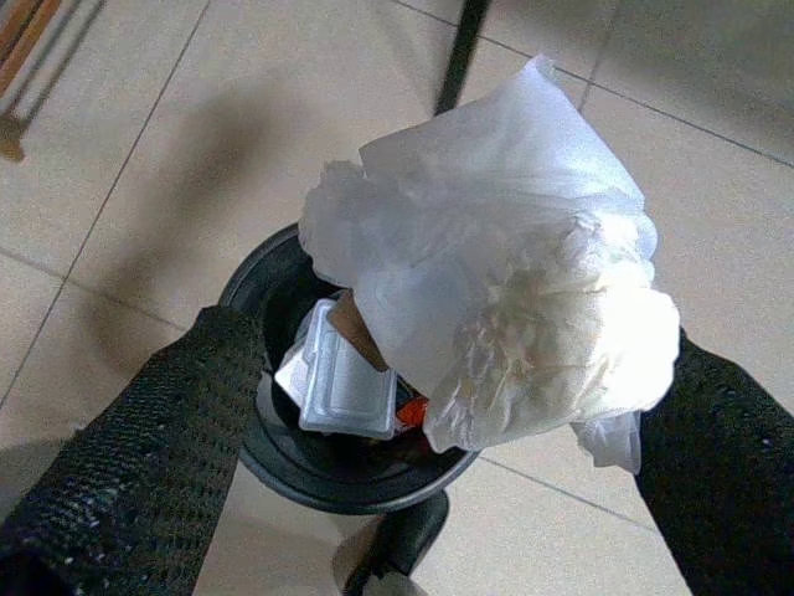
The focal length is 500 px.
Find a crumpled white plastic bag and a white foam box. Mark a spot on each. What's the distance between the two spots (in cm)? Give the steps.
Crumpled white plastic bag: pixel (496, 311), depth ~ 7.2 cm
White foam box: pixel (347, 392), depth ~ 54.7 cm
Difference across the image ~ 12.8 cm
Depth difference = 54.7 - 7.2 = 47.5 cm
Total distance = sqrt(difference across the image**2 + depth difference**2) = sqrt(12.8**2 + 47.5**2) = 49.2 cm
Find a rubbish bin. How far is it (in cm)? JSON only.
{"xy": [253, 453], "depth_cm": 40.2}
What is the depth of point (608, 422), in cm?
7.6
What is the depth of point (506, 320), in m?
0.070
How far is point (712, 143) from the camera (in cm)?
68.6
